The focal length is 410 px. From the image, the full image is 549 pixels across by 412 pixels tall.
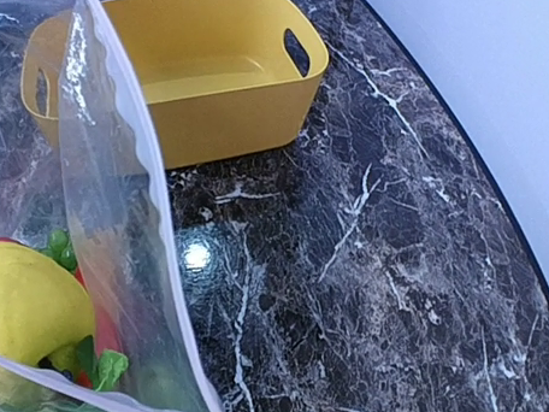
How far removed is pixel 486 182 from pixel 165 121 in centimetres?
41.1

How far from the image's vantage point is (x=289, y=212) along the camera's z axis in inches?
17.09

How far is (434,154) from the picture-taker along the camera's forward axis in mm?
515

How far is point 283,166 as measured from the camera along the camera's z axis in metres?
0.467

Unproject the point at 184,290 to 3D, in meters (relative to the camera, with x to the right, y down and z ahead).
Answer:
(-0.083, 0.079, 0.371)

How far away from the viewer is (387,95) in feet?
1.863

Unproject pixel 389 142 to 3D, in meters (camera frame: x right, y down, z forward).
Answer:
(0.148, -0.081, 0.514)

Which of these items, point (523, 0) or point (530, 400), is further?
point (523, 0)

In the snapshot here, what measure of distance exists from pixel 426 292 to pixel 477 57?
34.9 cm

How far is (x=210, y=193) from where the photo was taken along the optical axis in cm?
43.4

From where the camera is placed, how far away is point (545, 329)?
15.63 inches

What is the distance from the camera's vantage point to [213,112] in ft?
1.219

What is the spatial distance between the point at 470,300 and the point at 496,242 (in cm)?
9.4

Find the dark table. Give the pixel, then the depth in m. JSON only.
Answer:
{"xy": [394, 253], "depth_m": 0.424}

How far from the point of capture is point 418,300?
15.64 inches

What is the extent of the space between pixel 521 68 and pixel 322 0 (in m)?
0.398

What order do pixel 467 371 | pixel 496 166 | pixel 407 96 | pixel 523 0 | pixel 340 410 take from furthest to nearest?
pixel 407 96 → pixel 496 166 → pixel 523 0 → pixel 467 371 → pixel 340 410

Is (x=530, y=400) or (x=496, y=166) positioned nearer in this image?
(x=530, y=400)
